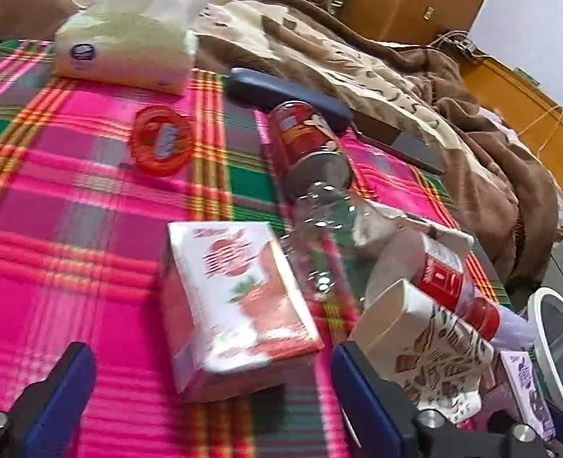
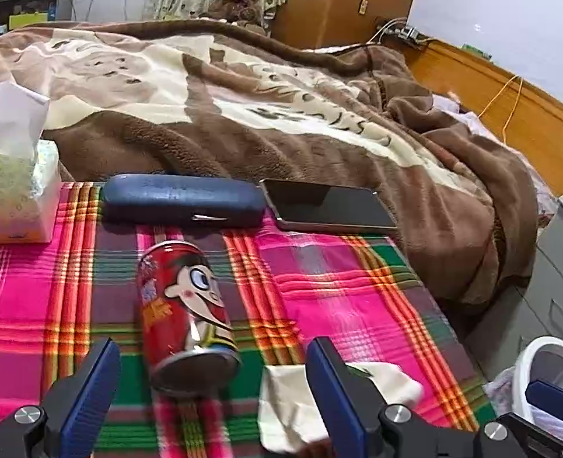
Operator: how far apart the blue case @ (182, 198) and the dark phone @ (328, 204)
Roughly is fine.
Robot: 0.16 metres
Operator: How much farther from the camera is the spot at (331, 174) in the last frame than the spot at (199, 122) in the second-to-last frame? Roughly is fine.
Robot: 0.31 metres
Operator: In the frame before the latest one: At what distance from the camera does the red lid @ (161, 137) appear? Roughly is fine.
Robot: 0.21 metres
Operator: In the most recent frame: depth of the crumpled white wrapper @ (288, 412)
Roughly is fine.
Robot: 0.18 metres
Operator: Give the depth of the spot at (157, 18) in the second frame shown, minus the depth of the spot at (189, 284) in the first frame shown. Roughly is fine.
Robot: 1.86 metres
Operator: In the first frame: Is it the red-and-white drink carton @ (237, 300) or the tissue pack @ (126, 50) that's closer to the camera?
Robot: The red-and-white drink carton
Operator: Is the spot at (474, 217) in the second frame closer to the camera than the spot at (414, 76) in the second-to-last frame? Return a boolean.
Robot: True
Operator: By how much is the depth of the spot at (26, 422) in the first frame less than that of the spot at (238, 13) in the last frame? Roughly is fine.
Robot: 2.05 metres
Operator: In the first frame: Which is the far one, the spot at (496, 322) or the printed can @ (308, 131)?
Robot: The printed can @ (308, 131)
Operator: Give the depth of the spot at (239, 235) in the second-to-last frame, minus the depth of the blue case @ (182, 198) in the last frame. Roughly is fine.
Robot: -0.14 metres
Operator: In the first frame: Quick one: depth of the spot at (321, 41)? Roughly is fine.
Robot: 1.14 metres
